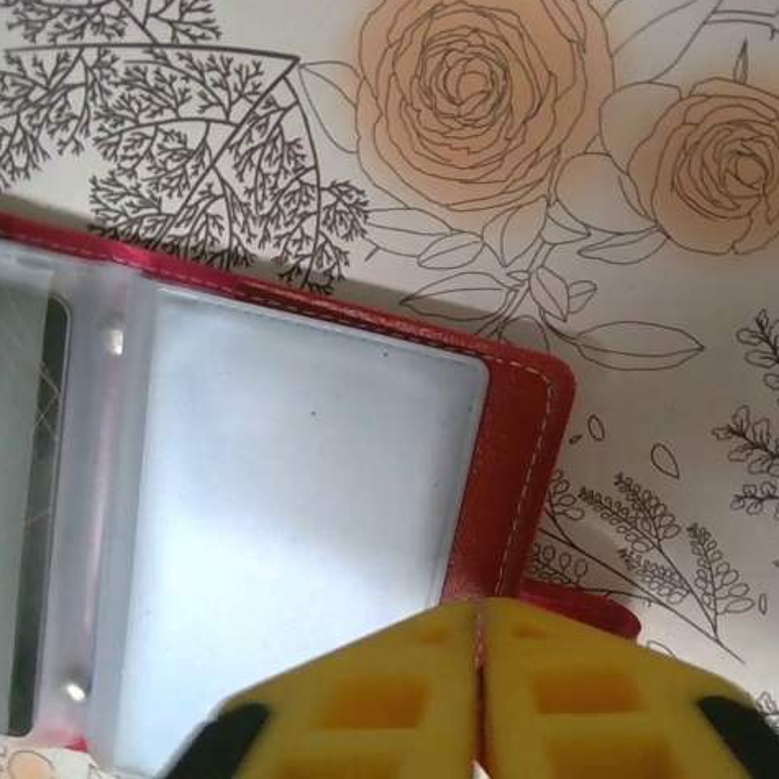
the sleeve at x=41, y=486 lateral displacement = 8 centimeters left
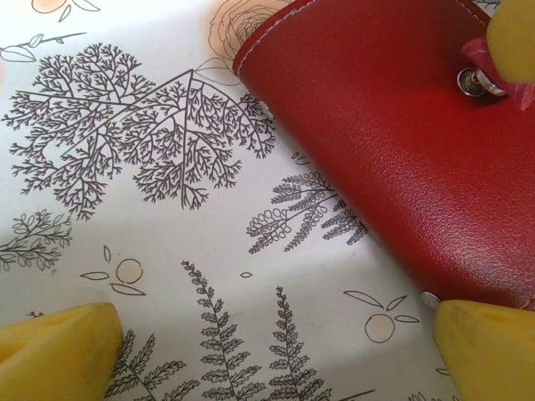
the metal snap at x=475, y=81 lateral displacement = 5 centimeters right
